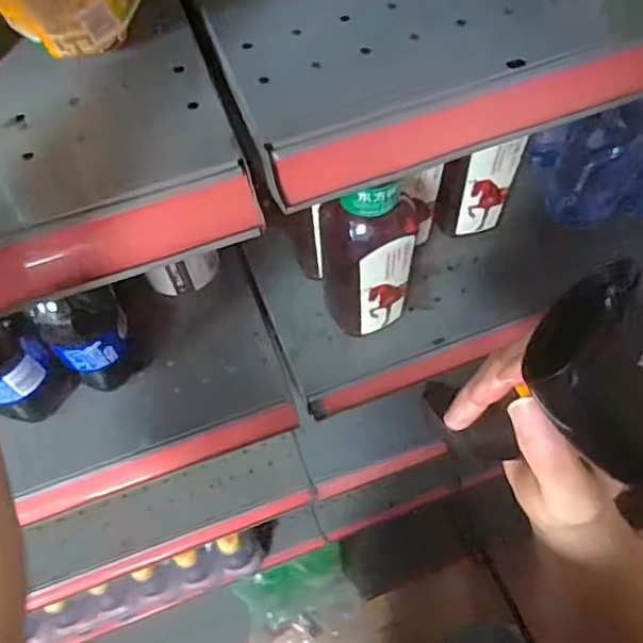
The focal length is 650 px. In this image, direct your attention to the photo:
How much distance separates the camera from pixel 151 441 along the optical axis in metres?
0.524

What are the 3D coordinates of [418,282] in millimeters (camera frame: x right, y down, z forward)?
(86, -34, 575)

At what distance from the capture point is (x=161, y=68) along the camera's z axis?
1.001 feet

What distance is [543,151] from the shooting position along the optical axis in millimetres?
569

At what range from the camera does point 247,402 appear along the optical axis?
1.801ft

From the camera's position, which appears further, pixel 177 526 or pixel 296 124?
pixel 177 526

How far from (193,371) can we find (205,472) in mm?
270

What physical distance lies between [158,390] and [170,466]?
63 millimetres

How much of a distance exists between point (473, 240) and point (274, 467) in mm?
377

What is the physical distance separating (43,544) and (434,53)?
2.199 ft

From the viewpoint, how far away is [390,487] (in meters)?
1.062

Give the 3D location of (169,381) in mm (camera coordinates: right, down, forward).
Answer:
(-126, 50, 542)

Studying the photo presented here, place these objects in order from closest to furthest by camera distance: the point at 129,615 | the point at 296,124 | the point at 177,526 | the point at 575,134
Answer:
the point at 296,124 → the point at 575,134 → the point at 177,526 → the point at 129,615

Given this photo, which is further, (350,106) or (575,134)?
(575,134)

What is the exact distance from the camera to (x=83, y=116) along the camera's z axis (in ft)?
0.974

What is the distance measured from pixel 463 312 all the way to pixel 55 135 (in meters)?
0.376

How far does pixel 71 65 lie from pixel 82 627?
906 mm

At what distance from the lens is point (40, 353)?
18.99 inches

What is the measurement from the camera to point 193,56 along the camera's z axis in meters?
0.307

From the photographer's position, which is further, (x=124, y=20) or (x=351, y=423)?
(x=351, y=423)

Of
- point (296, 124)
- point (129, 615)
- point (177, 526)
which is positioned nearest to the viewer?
point (296, 124)

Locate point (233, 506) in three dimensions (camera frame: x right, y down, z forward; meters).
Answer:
(-0.105, 0.220, 0.776)

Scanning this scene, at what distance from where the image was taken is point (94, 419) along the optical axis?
512 millimetres
